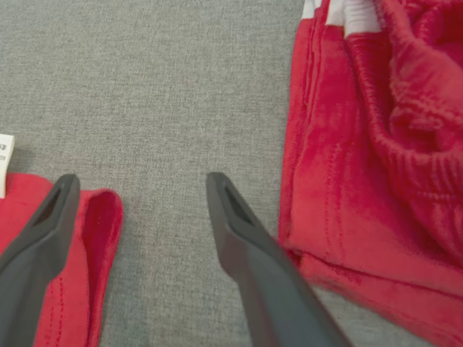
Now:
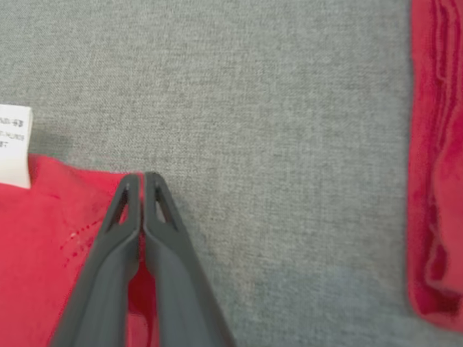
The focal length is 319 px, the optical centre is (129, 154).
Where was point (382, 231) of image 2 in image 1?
[263, 215]
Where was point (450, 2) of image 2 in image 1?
[317, 49]
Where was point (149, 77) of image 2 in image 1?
[99, 101]
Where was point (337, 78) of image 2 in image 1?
[237, 104]
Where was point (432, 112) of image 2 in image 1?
[298, 128]
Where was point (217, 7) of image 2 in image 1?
[154, 48]
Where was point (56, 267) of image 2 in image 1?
hidden
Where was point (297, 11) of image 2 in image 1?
[212, 53]
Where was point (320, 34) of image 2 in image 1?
[227, 71]
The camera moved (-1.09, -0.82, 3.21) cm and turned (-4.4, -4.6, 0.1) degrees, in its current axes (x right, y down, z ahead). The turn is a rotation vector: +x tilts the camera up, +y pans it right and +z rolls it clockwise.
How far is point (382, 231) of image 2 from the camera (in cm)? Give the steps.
In image 1: (263, 215)
Lens distortion: too large to triangulate
Depth by eye ≈ 9.2 cm
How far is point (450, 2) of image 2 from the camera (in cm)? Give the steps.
In image 1: (317, 49)
Lens distortion: too large to triangulate
Depth by eye ≈ 10.4 cm
